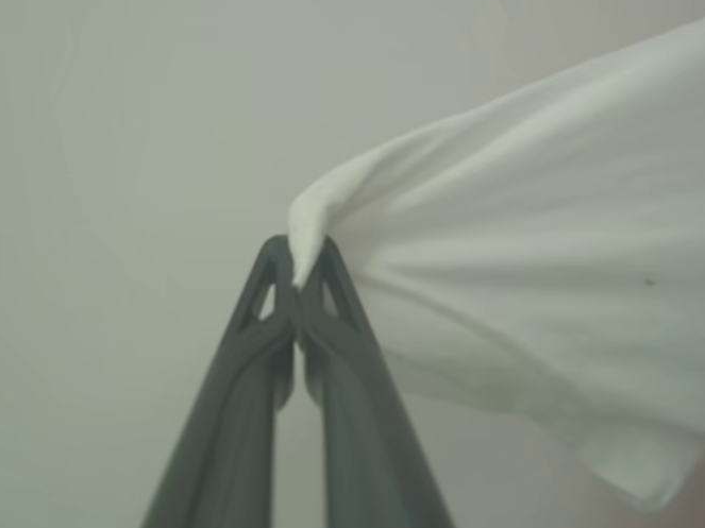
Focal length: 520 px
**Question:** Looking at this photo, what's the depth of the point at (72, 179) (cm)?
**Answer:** 35.7

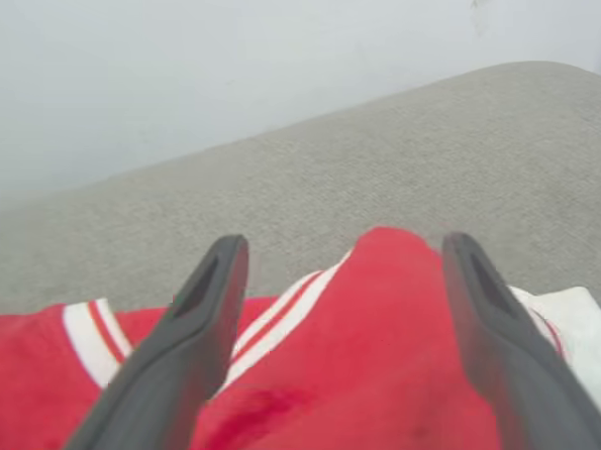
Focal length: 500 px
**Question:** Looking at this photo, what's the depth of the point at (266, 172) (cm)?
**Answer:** 36.5

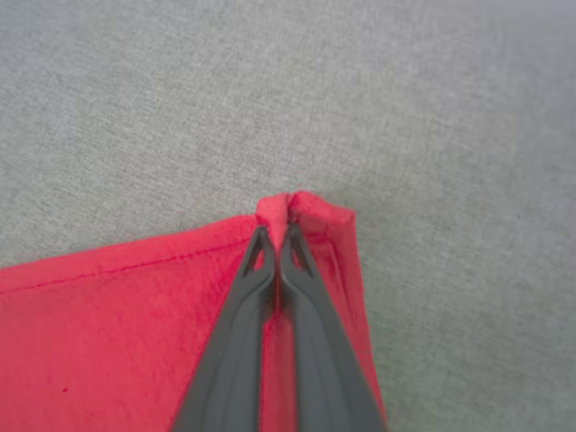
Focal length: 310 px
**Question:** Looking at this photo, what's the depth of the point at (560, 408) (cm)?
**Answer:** 13.3

